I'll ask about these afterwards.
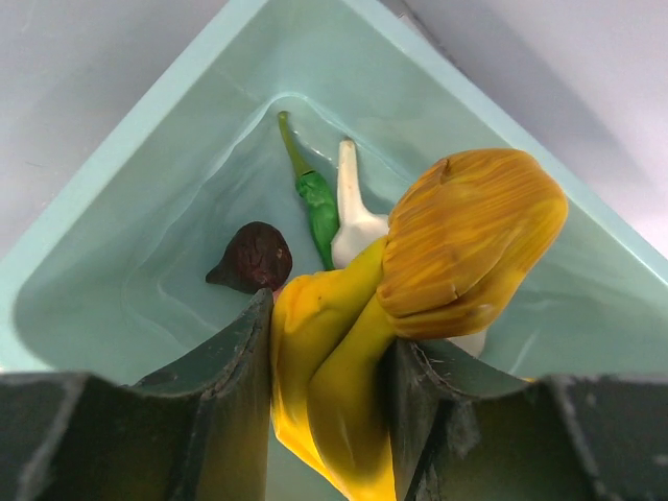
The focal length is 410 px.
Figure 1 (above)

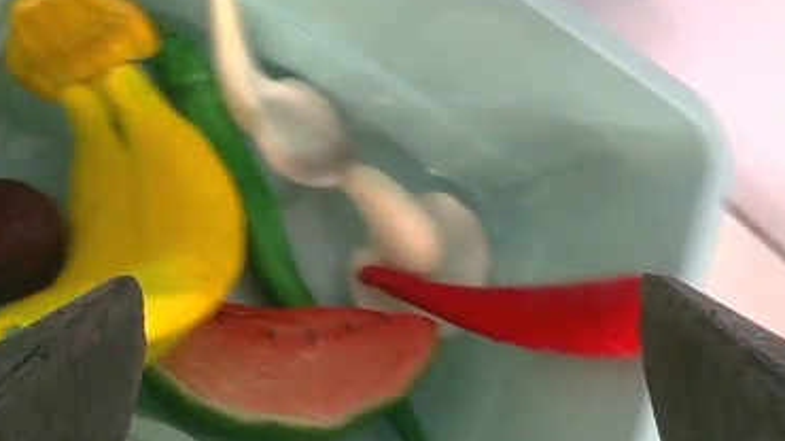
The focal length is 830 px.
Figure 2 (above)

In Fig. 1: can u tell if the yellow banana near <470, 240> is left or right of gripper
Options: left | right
right

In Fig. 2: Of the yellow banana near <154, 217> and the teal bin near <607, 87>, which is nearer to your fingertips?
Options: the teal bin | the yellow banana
the yellow banana

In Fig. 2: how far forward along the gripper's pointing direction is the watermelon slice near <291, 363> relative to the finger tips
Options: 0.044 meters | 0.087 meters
0.087 meters

